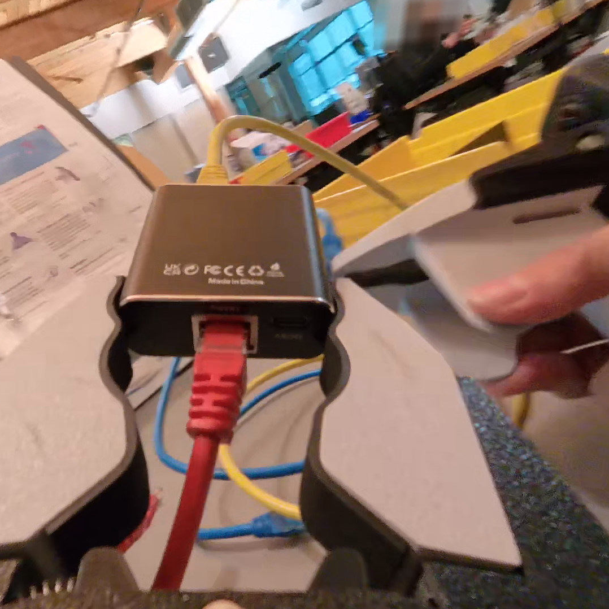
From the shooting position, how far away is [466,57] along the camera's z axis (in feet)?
10.67

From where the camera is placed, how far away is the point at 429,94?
336.6 centimetres

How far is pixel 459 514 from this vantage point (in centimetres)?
6.9

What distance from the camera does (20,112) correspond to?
0.56m

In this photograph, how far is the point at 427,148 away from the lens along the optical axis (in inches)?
25.60

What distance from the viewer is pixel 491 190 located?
174 mm

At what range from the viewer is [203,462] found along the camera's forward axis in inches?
3.84

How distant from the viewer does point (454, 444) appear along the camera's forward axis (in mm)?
80

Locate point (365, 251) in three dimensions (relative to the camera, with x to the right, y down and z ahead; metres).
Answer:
(0.021, -0.020, 0.182)

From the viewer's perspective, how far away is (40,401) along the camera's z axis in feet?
0.25

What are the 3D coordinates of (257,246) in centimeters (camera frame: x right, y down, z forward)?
(-1.4, -1.5, 12.3)

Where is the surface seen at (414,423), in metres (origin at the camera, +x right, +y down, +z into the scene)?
(0.018, 0.021, 0.083)
